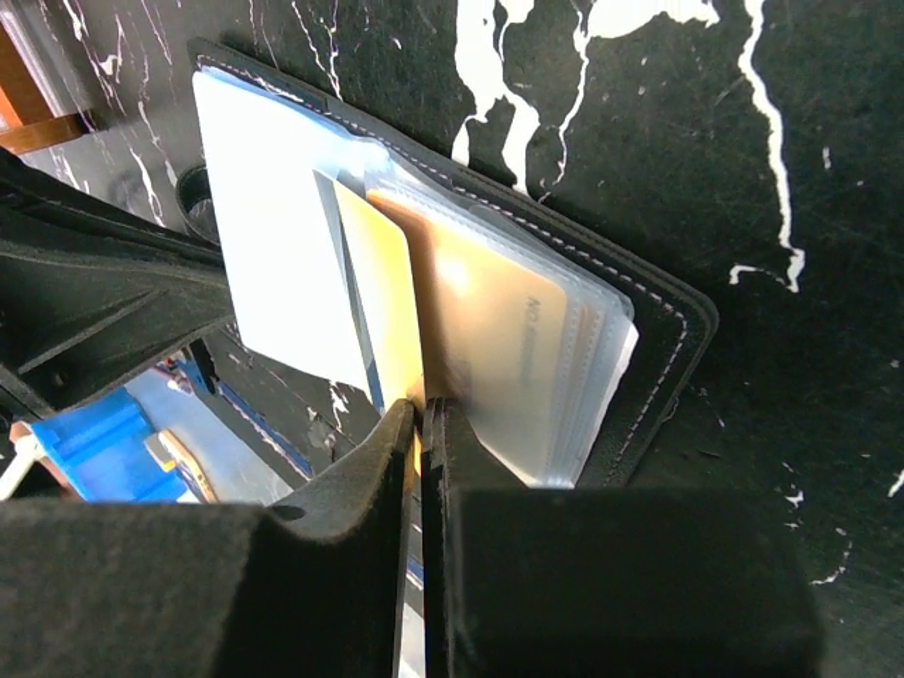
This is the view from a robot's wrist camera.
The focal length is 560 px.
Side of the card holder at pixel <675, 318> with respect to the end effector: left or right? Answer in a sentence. For alignment with the card holder at pixel <675, 318>, the direction of travel is right.
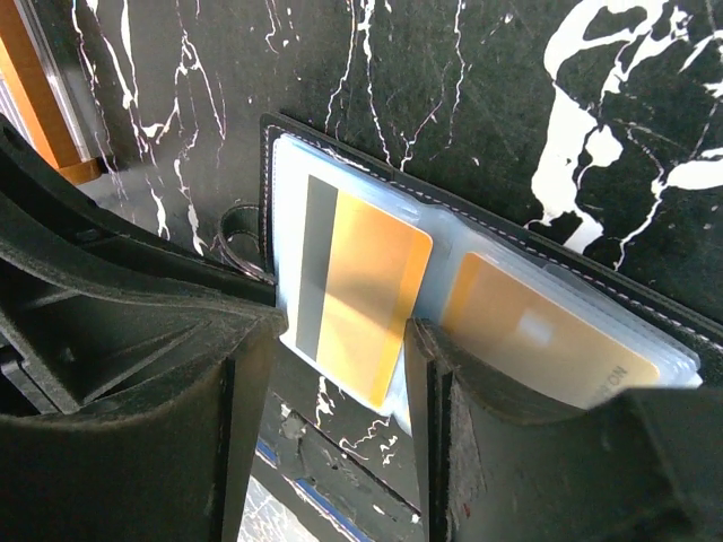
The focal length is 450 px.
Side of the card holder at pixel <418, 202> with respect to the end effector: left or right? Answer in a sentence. For alignment with the card holder at pixel <418, 202>, the direction of travel is right.
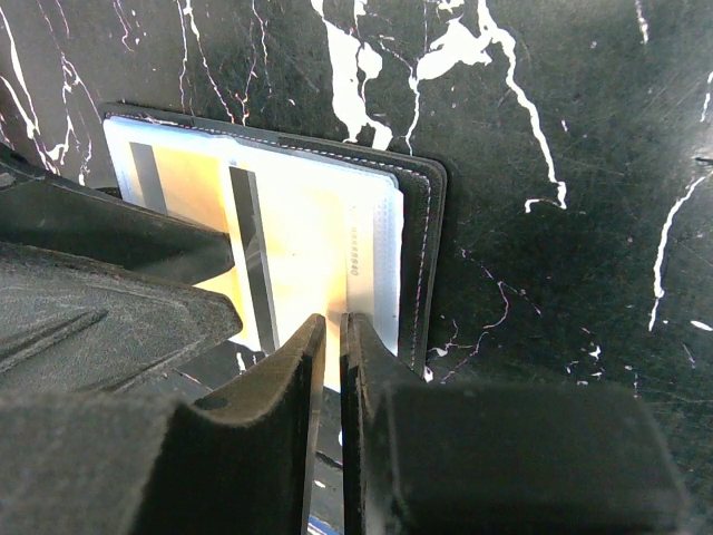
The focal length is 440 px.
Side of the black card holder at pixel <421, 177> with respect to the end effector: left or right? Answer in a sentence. For alignment with the black card holder at pixel <421, 177>, the direction of travel is right.
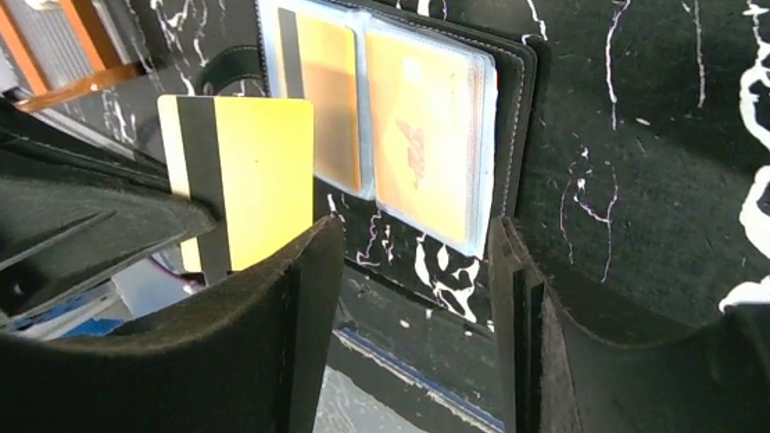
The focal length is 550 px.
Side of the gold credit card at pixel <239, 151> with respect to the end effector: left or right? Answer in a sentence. For alignment with the gold credit card at pixel <239, 151>, the direction of travel is left.
